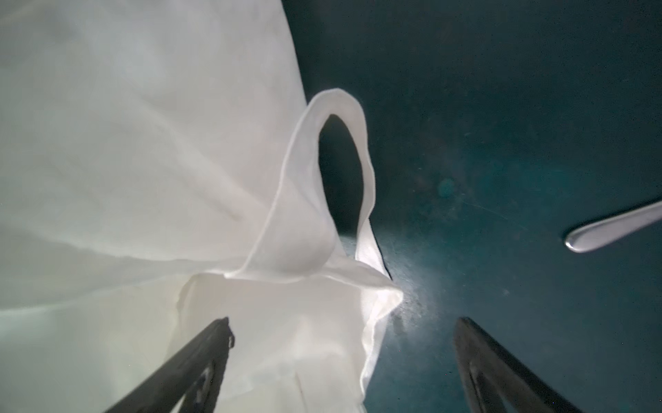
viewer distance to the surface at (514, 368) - 2.7 in
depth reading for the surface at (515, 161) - 7.1 in
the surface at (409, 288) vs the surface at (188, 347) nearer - the surface at (188, 347)
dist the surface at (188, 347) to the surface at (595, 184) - 10.3 in
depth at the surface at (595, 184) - 6.6 in
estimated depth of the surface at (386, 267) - 8.6 in
